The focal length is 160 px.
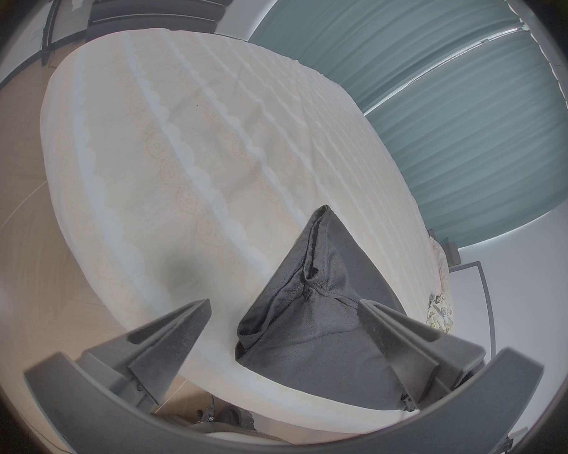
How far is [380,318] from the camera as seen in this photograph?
65mm

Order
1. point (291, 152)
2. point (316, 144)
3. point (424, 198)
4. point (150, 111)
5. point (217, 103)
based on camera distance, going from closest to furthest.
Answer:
1. point (150, 111)
2. point (217, 103)
3. point (291, 152)
4. point (316, 144)
5. point (424, 198)

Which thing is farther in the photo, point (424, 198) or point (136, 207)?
point (424, 198)

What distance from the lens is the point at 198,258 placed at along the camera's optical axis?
4.24 inches

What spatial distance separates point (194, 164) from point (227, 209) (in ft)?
0.168

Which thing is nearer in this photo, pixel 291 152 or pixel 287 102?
pixel 291 152

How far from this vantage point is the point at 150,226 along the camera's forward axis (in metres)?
0.092

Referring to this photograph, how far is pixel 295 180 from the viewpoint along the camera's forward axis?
20.5cm

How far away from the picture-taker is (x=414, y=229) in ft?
2.268

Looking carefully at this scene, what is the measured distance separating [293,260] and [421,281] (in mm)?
692

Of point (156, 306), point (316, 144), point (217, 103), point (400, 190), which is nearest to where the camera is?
point (156, 306)

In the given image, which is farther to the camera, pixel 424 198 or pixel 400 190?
pixel 424 198

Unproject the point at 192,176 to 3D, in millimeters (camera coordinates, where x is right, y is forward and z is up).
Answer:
(-76, 121, 42)

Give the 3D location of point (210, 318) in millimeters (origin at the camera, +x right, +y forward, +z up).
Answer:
(-52, 100, -65)

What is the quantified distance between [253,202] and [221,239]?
0.050 m

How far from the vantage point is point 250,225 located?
0.143 m

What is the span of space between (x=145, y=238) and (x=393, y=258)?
0.463m

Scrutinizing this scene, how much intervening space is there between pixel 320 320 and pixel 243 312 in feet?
0.252

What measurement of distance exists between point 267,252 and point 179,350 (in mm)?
102

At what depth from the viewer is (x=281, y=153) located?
0.673 feet

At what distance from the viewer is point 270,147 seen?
0.639 feet

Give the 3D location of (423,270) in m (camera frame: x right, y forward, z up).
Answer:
(0.645, 0.596, -0.204)

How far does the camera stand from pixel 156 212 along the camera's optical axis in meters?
0.097
